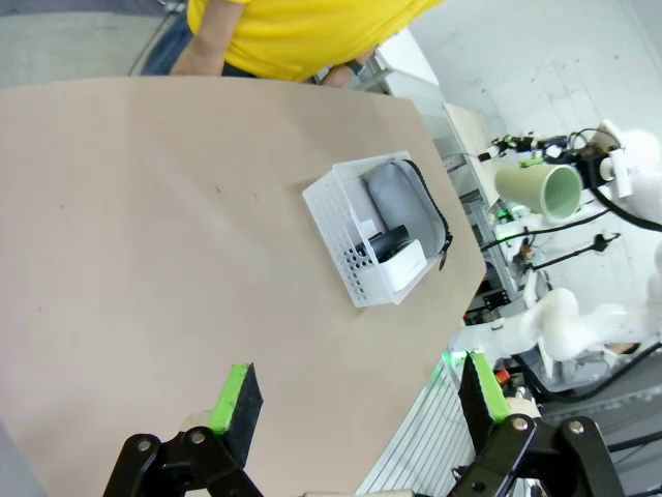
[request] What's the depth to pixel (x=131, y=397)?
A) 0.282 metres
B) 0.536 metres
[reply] A
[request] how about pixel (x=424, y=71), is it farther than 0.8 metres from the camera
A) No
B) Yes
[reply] B
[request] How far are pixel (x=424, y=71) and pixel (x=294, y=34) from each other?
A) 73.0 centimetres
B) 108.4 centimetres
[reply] B
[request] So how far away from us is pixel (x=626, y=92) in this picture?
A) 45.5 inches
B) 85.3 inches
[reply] B
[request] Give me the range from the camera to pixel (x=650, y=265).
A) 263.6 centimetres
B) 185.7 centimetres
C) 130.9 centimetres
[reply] A
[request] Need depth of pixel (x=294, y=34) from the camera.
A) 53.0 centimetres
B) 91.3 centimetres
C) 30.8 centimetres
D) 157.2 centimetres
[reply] A
